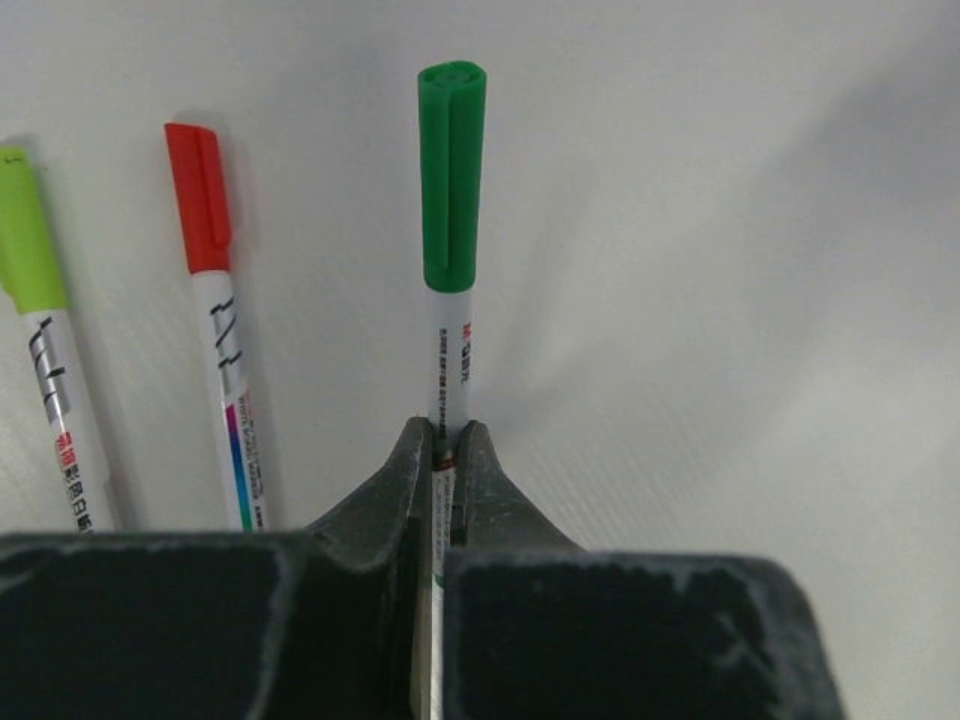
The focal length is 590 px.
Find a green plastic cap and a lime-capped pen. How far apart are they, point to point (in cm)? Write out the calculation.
Green plastic cap: pixel (452, 89), depth ≈ 9.9 cm
Lime-capped pen: pixel (32, 281), depth ≈ 14.8 cm
Offset in the image plane ≈ 11.2 cm
Depth offset = 14.8 - 9.9 = 4.9 cm
Straight-line distance = sqrt(offset in the image plane^2 + depth offset^2) = sqrt(11.2^2 + 4.9^2) = 12.2 cm
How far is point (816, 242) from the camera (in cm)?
21.3
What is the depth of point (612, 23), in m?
0.195
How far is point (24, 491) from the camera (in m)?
0.153
